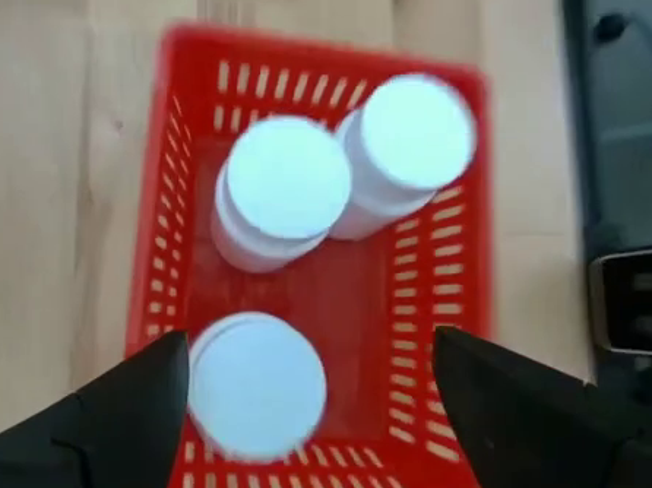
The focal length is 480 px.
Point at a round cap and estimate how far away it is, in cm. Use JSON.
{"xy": [287, 162], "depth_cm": 13.3}
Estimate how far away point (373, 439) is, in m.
0.20
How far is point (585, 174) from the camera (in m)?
0.23
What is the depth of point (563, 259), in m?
0.22
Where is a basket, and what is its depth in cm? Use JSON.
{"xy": [366, 294], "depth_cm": 20.6}
